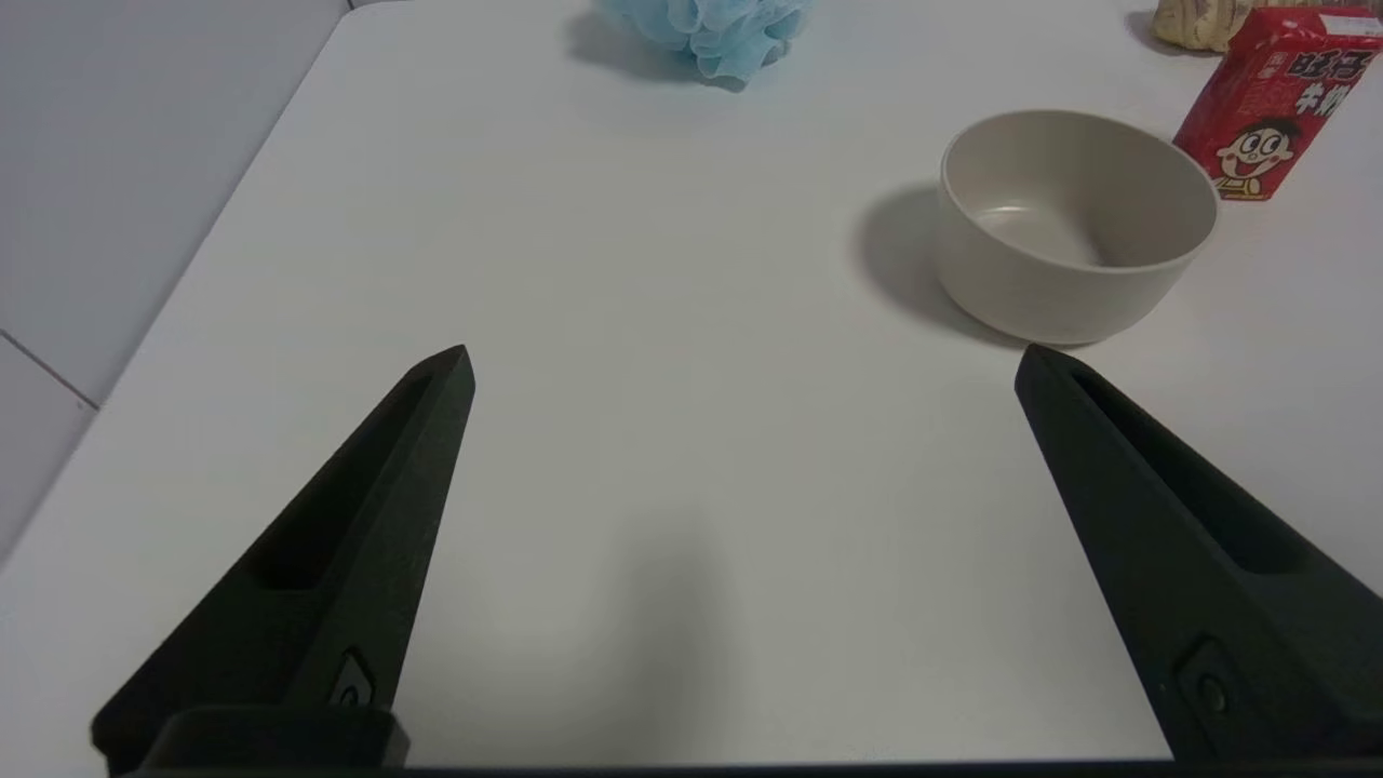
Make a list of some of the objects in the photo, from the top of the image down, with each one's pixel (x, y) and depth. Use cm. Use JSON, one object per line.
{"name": "red milk carton", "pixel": [1287, 70], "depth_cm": 31.7}
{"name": "beige bowl", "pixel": [1055, 227], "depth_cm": 35.7}

